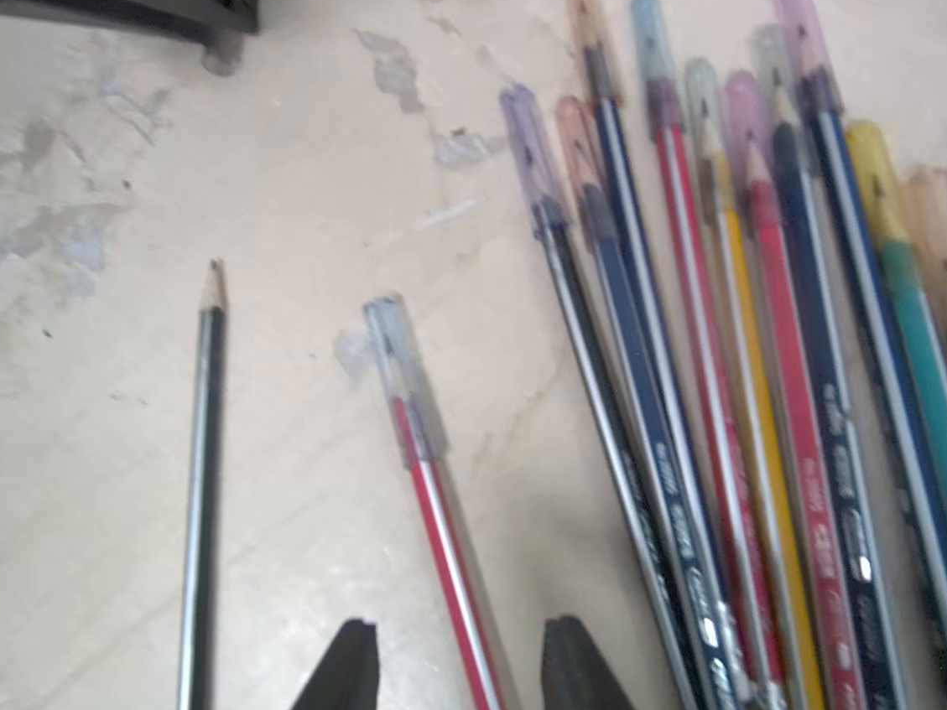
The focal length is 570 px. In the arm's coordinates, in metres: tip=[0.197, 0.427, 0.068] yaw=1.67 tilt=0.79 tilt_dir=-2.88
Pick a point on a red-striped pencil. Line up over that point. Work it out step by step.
Red-striped pencil: pixel (443, 536)
Where the gripper would land: (497, 619)
Gap right in the picture ≈ -0.013 m
Gap up in the picture ≈ 0.018 m
Picture right, in the arm's axes = (cos(yaw), sin(yaw)) = (cos(1.67), sin(1.67)) = (-0.099, 0.995)
Picture up, in the arm's axes = (-sin(yaw), cos(yaw)) = (-0.995, -0.099)
Move = gap right × picture right + gap up × picture up = -0.013 × (-0.099, 0.995) + 0.018 × (-0.995, -0.099) = (-0.017, -0.015) m
Goal = tip + move = (0.197, 0.427) + (-0.017, -0.015) = (0.180, 0.412) m
Distance to move = √((-0.017)² + (-0.015)²) = 0.023 m
Lined up already (within 0.02 m)? 0.023 ≥ 0.02, so no
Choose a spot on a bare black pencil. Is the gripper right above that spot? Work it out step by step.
Bare black pencil: pixel (205, 492)
Where the gripper would land: (497, 619)
Gap right in the picture ≈ -0.084 m
Gap up in the picture ≈ 0.030 m
Picture right, in the arm's axes = (cos(yaw), sin(yaw)) = (cos(1.67), sin(1.67)) = (-0.099, 0.995)
Picture up, in the arm's axes = (-sin(yaw), cos(yaw)) = (-0.995, -0.099)
Move = gap right × picture right + gap up × picture up = -0.084 × (-0.099, 0.995) + 0.030 × (-0.995, -0.099) = (-0.022, -0.087) m
Goal = tip + move = (0.197, 0.427) + (-0.022, -0.087) = (0.175, 0.340) m
Distance to move = √((-0.022)² + (-0.087)²) = 0.090 m
Lined up (within 0.02 m)? 0.090 ≥ 0.02, so no
